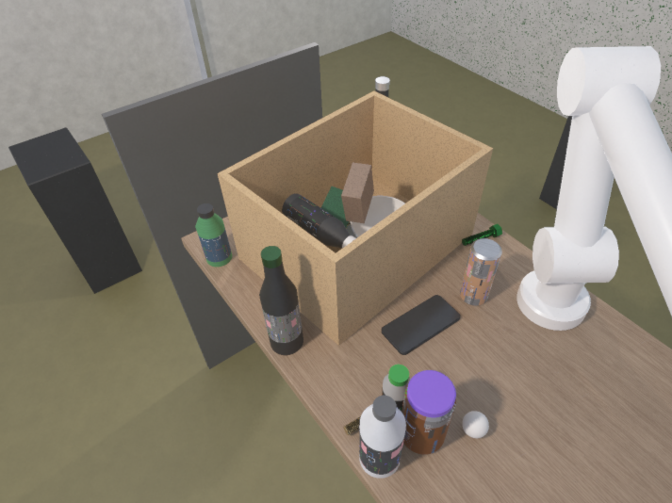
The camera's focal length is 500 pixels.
Question: How far away does the can @ [480, 271] sit from the point where this was shot?
[A] 0.211m [B] 0.104m [C] 0.427m [D] 0.863m
Answer: D

Question: How far away does the bottle @ [381, 437] sit from the point where this was shot?
[A] 0.389m [B] 0.636m
Answer: B

Question: How far away does the ball @ [475, 424] sit from the point where this was shot?
[A] 0.737m [B] 0.359m [C] 0.175m
Answer: A

